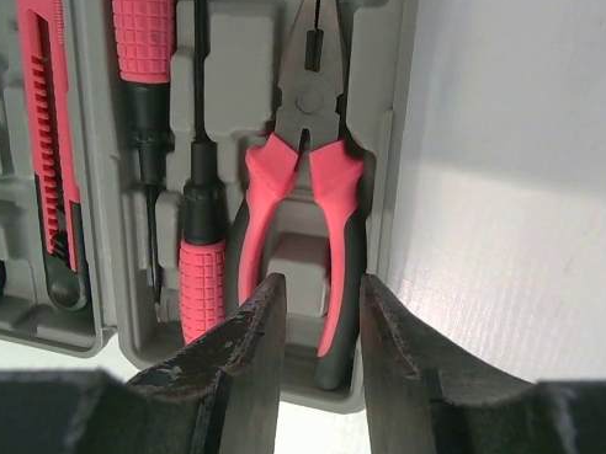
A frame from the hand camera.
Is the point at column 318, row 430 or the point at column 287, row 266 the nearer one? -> The point at column 287, row 266 is the nearer one.
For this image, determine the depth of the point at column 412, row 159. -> It's 19.1 cm away.
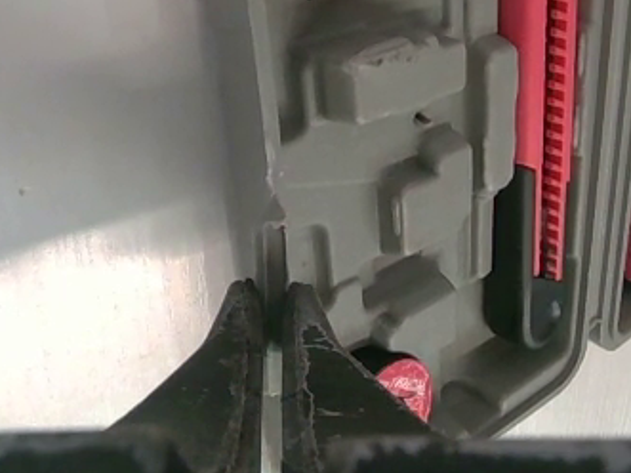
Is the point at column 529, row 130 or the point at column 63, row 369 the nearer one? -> The point at column 63, row 369 is the nearer one.
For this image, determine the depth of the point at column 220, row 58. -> It's 15.8 cm away.
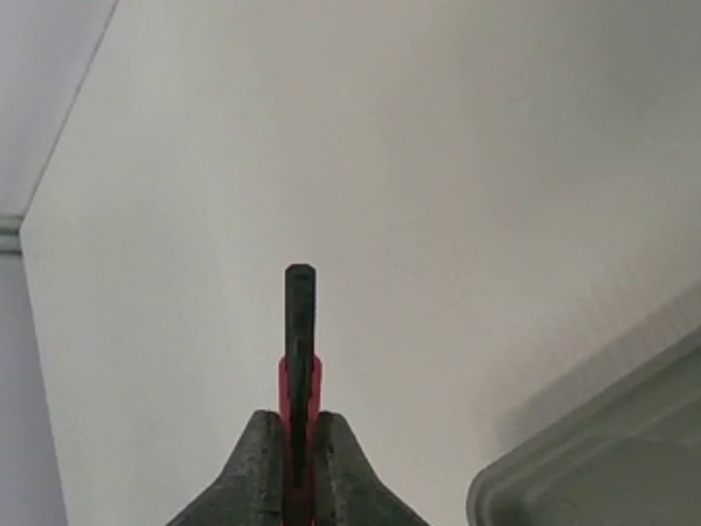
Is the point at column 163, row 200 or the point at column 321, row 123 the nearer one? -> The point at column 321, row 123 is the nearer one.
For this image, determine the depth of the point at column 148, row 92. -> It's 49.4 cm away.
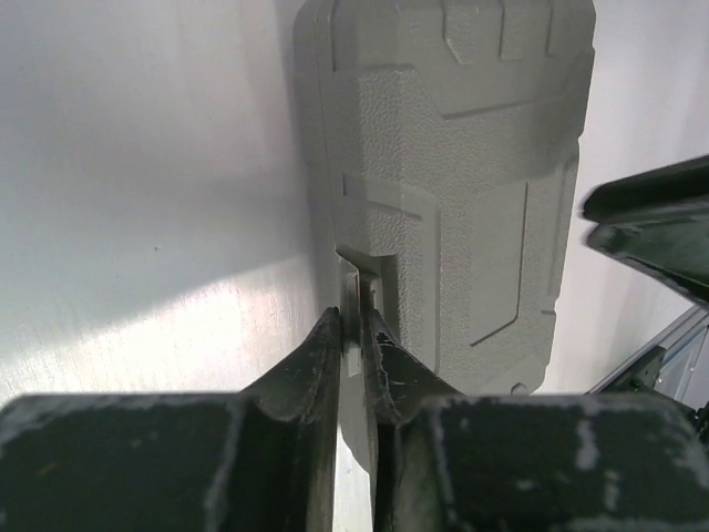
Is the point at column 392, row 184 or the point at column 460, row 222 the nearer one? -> The point at column 392, row 184 is the nearer one.
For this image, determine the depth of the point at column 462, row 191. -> It's 14.5 cm away.
